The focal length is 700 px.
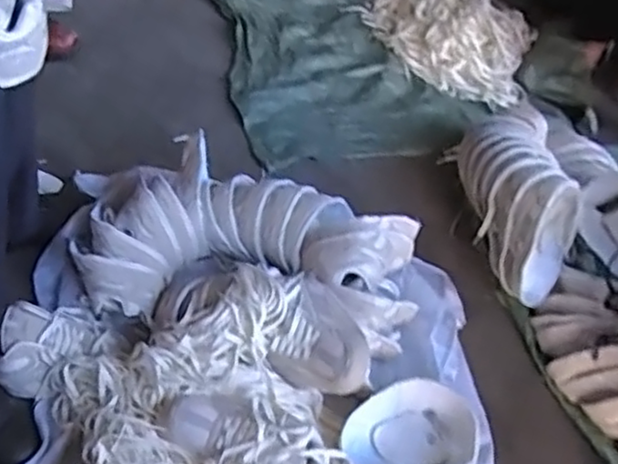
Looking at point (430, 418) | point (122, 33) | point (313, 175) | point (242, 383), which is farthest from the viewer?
point (122, 33)

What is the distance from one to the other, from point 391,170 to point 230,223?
1.620 ft

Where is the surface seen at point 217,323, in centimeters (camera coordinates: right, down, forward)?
(-12.9, 12.9, 95.9)

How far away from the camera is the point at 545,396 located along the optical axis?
3.943 ft

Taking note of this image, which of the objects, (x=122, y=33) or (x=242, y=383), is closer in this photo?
(x=242, y=383)

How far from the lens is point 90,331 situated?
101.5 centimetres

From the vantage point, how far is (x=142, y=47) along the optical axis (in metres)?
1.687

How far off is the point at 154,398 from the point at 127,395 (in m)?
0.036

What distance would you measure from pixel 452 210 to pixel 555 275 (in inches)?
10.56

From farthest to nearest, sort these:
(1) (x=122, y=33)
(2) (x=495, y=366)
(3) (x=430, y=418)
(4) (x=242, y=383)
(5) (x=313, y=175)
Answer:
(1) (x=122, y=33) > (5) (x=313, y=175) > (2) (x=495, y=366) > (3) (x=430, y=418) > (4) (x=242, y=383)

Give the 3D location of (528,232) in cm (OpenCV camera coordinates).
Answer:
(35.8, 0.7, 122.0)

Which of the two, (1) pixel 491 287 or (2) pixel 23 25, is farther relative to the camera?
(1) pixel 491 287

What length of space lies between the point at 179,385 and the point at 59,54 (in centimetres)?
97.4

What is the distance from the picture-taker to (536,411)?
1.190 m

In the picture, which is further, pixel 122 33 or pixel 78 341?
pixel 122 33

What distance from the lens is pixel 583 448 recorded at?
1137 millimetres

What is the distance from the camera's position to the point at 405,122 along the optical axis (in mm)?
1646

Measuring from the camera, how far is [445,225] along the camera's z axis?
4.652ft

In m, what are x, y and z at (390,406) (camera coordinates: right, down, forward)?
(0.118, 0.261, 1.036)

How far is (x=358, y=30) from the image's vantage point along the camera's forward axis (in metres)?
1.902

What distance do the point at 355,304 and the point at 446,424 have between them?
24.3 cm

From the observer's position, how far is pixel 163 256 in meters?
1.094

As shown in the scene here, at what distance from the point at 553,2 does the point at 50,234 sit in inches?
63.03
